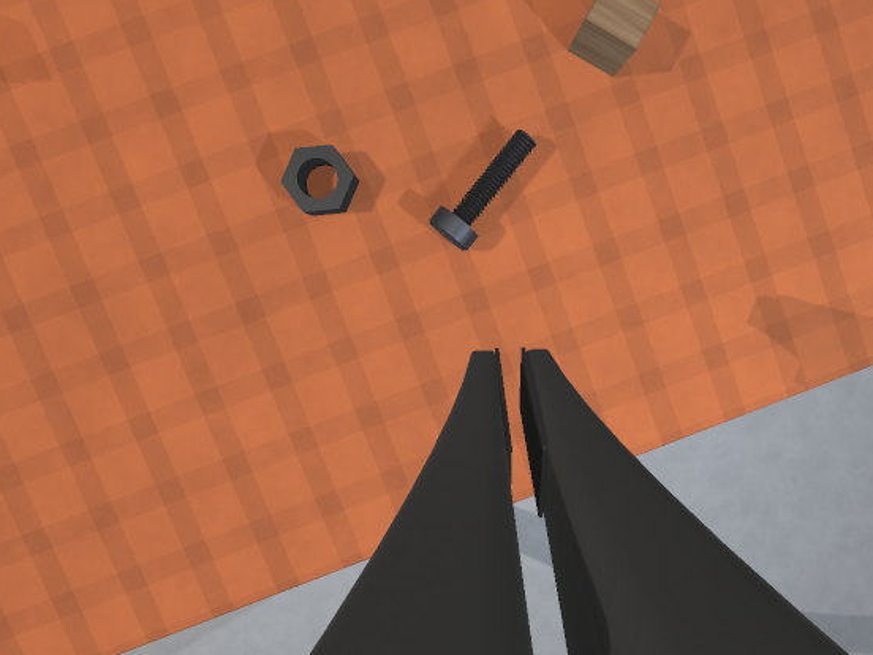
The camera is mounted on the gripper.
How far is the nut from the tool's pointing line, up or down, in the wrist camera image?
Up by 1.4 centimeters.
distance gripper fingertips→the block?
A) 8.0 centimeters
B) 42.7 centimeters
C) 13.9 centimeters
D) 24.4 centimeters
D)
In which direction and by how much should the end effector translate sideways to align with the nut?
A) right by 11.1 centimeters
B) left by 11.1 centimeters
B)
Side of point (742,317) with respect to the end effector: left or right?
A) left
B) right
B)
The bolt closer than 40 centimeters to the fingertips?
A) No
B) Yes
B)
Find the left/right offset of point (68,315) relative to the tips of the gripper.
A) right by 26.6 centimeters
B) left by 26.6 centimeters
B)
